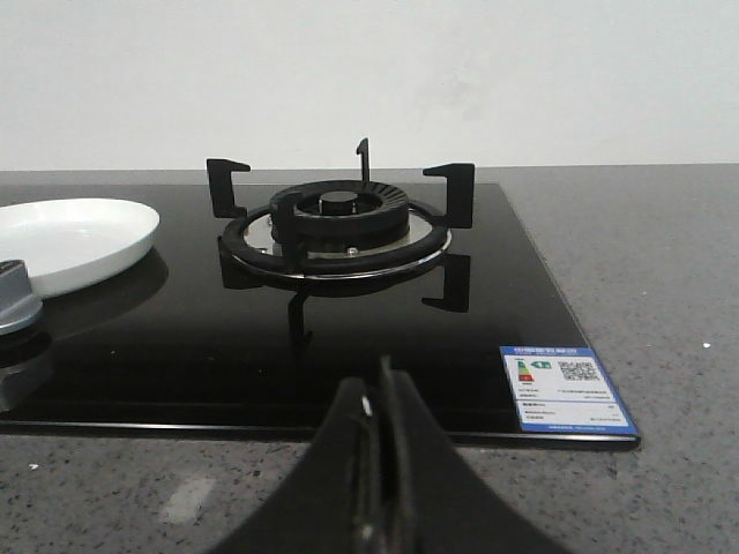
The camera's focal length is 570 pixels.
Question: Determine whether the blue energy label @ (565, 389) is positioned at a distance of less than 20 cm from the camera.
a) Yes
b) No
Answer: b) No

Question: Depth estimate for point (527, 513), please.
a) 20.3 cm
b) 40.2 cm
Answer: a) 20.3 cm

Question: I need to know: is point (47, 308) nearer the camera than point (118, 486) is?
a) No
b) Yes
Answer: a) No

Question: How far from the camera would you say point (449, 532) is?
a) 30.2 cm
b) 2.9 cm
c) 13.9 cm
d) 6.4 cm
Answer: d) 6.4 cm

